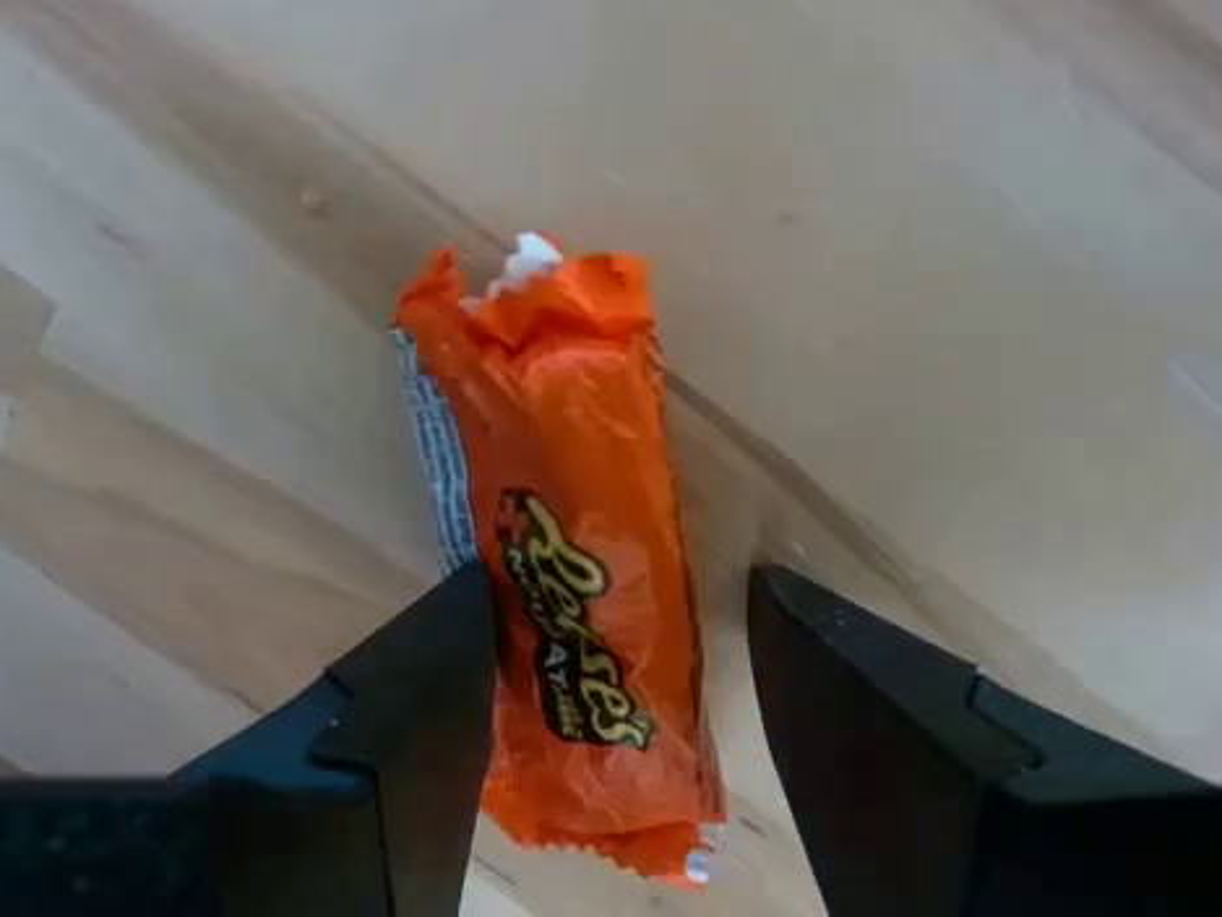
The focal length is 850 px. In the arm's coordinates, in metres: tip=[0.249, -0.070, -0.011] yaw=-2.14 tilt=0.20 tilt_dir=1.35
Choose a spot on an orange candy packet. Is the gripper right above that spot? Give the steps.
Orange candy packet: at (577, 592)
Where the gripper would land: (627, 602)
Error right in the image ≈ -0.004 m
Error up in the image ≈ 0.012 m
Image right, in the arm's axes = (cos(yaw), sin(yaw)) = (cos(-2.14), sin(-2.14)) = (-0.539, -0.842)
Image up, in the arm's axes = (-sin(yaw), cos(yaw)) = (0.842, -0.539)
Move = error right × image right + error up × image up = -0.004 × (-0.539, -0.842) + 0.012 × (0.842, -0.539) = (0.012, -0.003) m
Target = tip + move = (0.249, -0.070) + (0.012, -0.003) = (0.261, -0.073) m
Distance to move = √(0.012² + (-0.003)²) = 0.012 m
Lined up (within 0.02 m)? 0.012 < 0.02, so yes
